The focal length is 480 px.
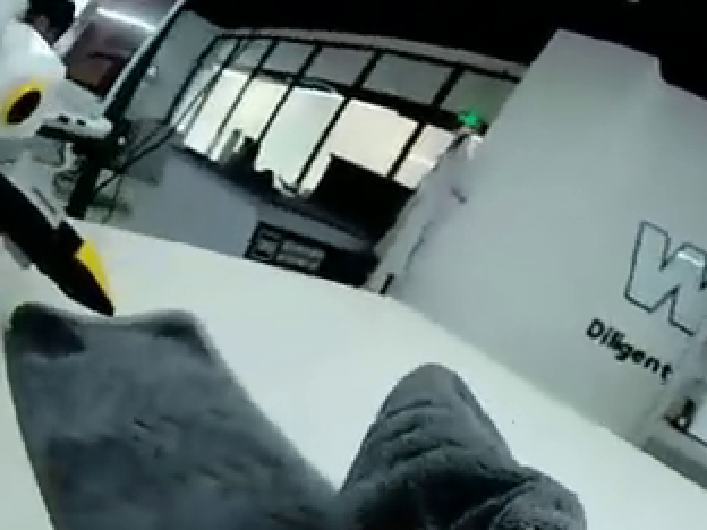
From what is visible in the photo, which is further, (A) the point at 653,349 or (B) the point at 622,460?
(A) the point at 653,349

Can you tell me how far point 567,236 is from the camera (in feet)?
8.196

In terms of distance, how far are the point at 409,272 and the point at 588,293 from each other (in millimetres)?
1063

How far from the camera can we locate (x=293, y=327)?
58.9 centimetres

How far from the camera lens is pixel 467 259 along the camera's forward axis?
9.022ft

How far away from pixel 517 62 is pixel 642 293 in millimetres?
2221

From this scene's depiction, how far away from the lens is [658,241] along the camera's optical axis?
223.7 cm

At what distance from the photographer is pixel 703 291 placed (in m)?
2.043

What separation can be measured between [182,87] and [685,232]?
640.5 cm

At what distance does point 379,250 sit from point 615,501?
2298 mm

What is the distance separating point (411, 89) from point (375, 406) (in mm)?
4070

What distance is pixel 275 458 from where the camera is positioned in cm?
28.4

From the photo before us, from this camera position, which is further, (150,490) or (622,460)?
(622,460)

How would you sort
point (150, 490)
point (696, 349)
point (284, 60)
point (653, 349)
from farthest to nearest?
point (284, 60)
point (653, 349)
point (696, 349)
point (150, 490)

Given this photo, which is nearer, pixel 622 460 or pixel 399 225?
pixel 622 460

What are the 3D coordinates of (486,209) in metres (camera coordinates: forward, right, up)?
(2.742, 0.758, 0.336)

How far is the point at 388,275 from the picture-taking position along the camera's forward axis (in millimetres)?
2670

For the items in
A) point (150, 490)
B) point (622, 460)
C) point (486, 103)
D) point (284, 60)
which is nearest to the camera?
point (150, 490)

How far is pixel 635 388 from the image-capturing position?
7.043 feet

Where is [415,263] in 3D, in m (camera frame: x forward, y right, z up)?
(2.885, 0.374, 0.005)

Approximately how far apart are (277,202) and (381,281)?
0.752 m

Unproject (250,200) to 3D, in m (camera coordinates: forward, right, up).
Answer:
(2.276, -0.508, 0.319)

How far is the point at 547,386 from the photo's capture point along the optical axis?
95.55 inches
